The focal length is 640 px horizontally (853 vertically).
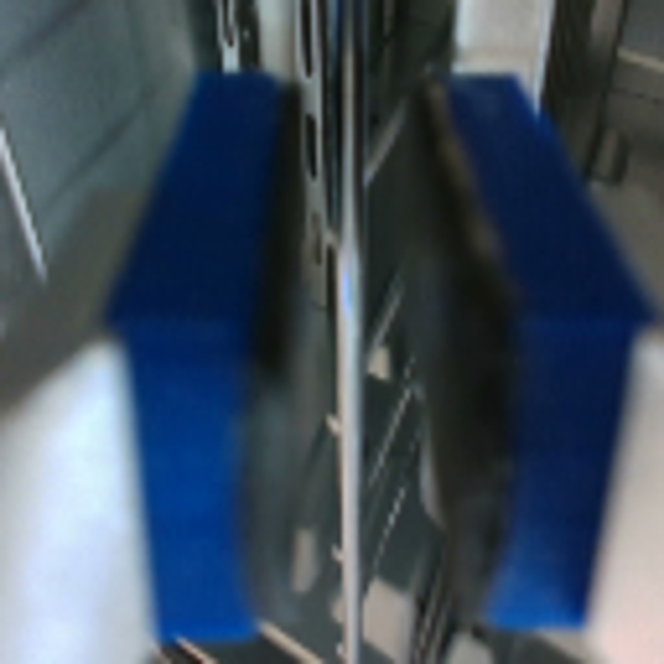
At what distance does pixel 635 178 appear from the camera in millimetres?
236

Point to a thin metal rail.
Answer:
[339,313]
